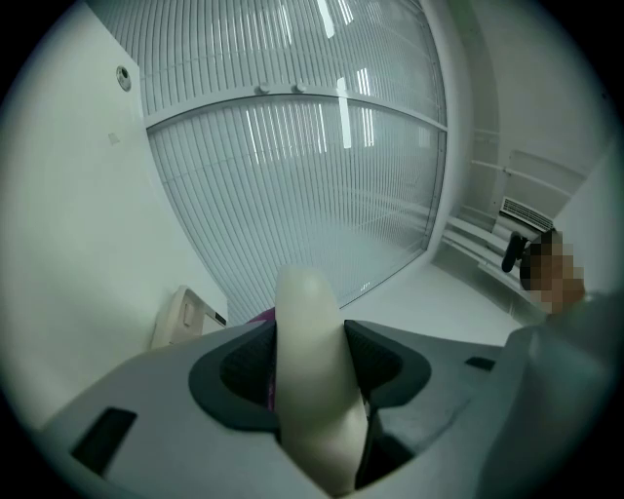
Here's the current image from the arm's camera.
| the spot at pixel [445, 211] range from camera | 1149 millimeters |
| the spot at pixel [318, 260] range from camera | 673 millimeters |
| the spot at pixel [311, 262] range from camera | 659 millimeters |
